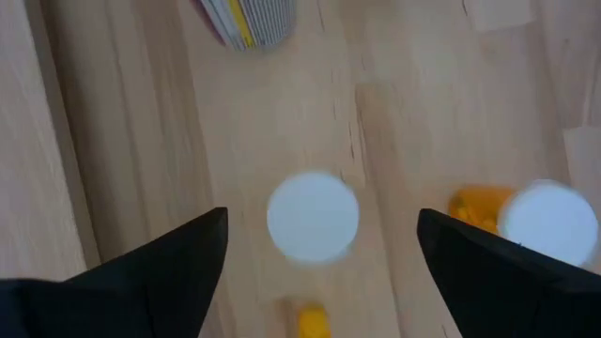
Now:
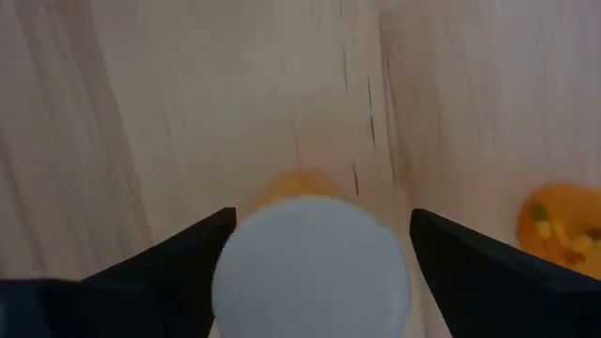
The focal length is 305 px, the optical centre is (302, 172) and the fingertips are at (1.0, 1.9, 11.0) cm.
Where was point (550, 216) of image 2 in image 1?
[466, 204]
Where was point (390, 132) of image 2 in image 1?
[363, 154]
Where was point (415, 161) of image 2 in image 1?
[379, 170]
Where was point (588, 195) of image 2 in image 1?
[491, 193]
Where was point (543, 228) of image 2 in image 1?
[462, 212]
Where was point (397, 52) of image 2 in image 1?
[366, 108]
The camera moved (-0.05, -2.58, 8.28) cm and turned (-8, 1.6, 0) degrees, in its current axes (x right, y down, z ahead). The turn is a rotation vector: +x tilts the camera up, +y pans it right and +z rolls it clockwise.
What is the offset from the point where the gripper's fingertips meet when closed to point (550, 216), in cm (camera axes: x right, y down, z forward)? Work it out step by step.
Same point in image 1: (466, 204)
Lens distortion: small
With the camera's turn undone = (466, 204) rotated by (8, -1.6, 0) degrees = (454, 161)
Shift in x = 454 - 550 = -96 px
Pixels from centre = 454 - 302 = 152 px
Depth = (focal length * move right - pixels from centre * move ahead) / shift = (305 * (-0.05) - 152 * 8.28) / (-96) = (-15.25 - 1258.56) / (-96) = -1273.81 / (-96) = 13.3 cm
Right of the camera: about 11.0 cm
Down from the camera: about 2.0 cm
From the fingertips = (right, down, depth) - fingertips = (11.0, 2.0, 13.3) - (1.0, 1.9, 11.0) = (10.0, 0.1, 2.3) cm
Between the fingers? no
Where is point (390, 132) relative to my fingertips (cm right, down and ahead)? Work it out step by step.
Same point in image 1: (363, 154)
Lens distortion: small
With the camera's turn undone = (363, 154) rotated by (8, -1.6, 0) degrees = (355, 111)
Shift in x = 355 - 390 = -35 px
Pixels from centre = 355 - 302 = 53 px
Depth = (focal length * move right - pixels from centre * move ahead) / shift = (305 * (-0.05) - 53 * 8.28) / (-35) = (-15.25 - 438.84) / (-35) = -454.09 / (-35) = 13.0 cm
Right of the camera = (x - centre x) * depth / focal length = (390 - 302) * 13.0 / 305 = 3.8 cm
Down from the camera = (y - centre y) * depth / focal length = (132 - 172) * 13.0 / 305 = -1.7 cm
From the fingertips = (right, down, depth) - fingertips = (3.8, -1.7, 13.0) - (1.0, 1.9, 11.0) = (2.8, -3.6, 2.0) cm
Between the fingers? no
